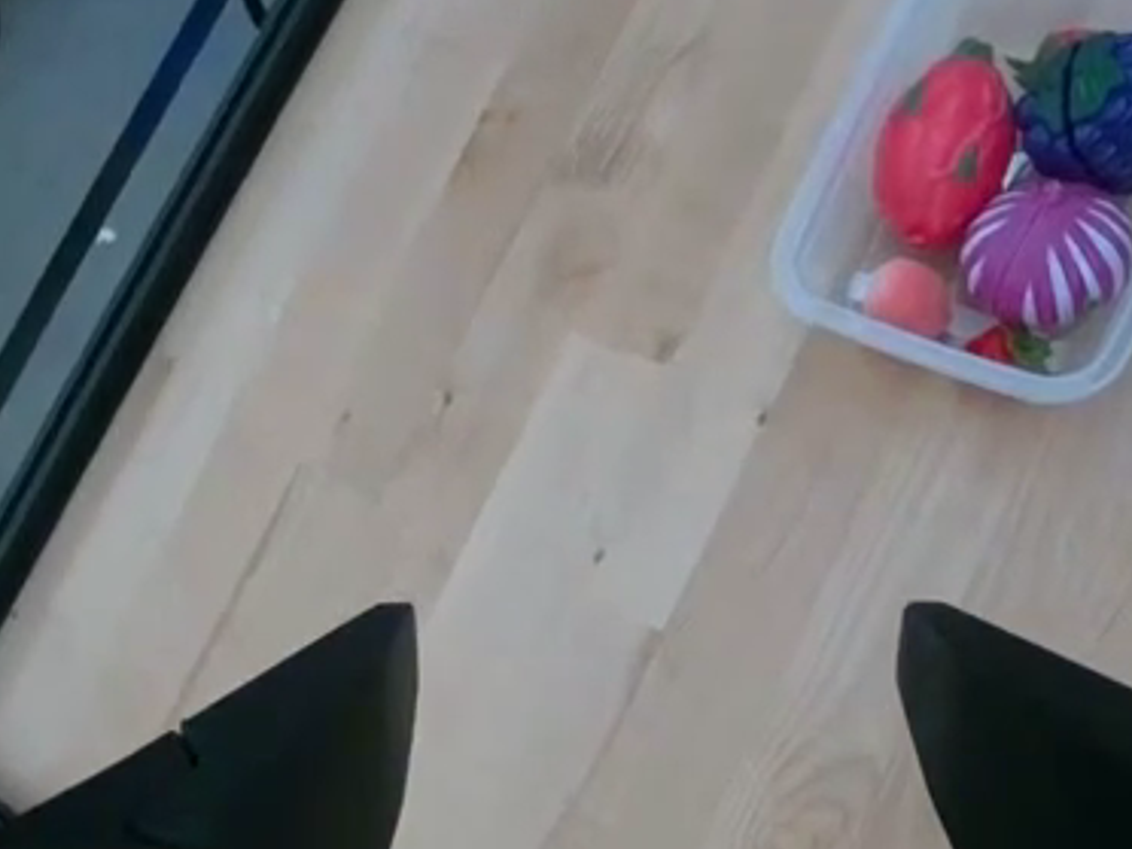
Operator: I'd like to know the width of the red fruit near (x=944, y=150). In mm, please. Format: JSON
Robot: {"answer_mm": 62}
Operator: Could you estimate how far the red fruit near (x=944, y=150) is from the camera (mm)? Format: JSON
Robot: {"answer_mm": 341}
